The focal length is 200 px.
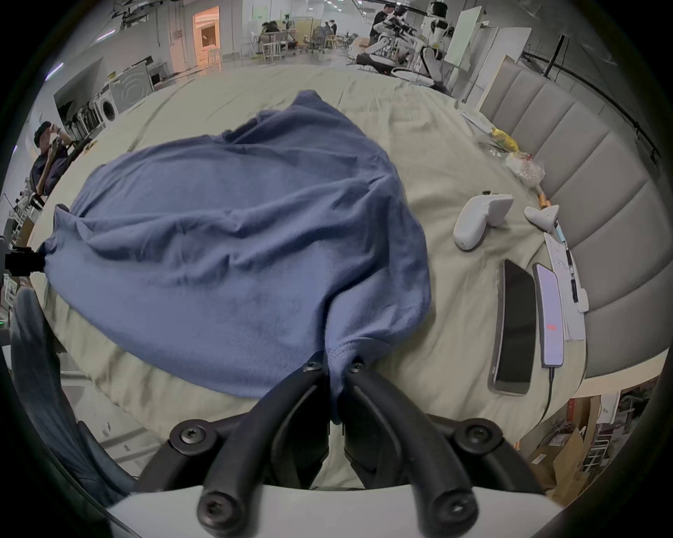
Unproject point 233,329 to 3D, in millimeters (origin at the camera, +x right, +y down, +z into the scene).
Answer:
(-78, 46, 134)

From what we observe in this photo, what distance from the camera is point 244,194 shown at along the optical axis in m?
0.18

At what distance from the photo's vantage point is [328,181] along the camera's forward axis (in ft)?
0.66

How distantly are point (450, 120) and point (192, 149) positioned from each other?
1.954ft

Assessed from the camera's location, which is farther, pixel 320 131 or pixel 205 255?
pixel 320 131

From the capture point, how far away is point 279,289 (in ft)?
0.48

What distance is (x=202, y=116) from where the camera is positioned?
26.6 cm

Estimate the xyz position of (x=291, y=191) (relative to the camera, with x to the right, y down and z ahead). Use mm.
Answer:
(-45, -78, 186)

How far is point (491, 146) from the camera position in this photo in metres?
0.36

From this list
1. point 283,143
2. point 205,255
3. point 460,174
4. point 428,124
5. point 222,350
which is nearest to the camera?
point 222,350

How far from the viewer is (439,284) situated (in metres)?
0.18

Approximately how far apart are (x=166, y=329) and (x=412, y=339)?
0.21 m

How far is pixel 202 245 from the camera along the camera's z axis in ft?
0.51

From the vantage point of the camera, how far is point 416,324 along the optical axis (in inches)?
5.30

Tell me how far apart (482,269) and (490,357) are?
99 millimetres

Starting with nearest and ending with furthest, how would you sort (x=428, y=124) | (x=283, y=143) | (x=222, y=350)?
(x=222, y=350) < (x=283, y=143) < (x=428, y=124)

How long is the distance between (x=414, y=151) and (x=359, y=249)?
232mm

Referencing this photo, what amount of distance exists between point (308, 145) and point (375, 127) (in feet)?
0.49

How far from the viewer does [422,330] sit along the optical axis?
6.17 inches

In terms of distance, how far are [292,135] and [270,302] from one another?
0.22 meters

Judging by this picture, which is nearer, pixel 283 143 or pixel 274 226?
pixel 274 226

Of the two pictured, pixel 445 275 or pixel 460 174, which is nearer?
pixel 445 275

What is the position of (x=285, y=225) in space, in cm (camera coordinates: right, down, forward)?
(-4.4, -3.8, 16.4)
